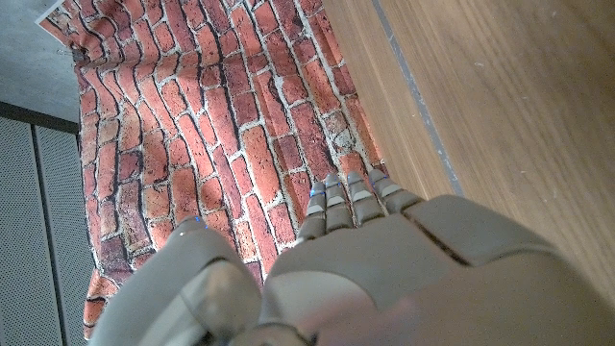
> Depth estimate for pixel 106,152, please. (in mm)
661 millimetres
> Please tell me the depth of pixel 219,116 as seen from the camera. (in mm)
570 millimetres
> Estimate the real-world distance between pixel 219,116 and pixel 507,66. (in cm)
56 centimetres
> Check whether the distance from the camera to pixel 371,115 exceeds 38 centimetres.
yep
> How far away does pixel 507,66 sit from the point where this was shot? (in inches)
6 inches
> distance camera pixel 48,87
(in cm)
112 centimetres
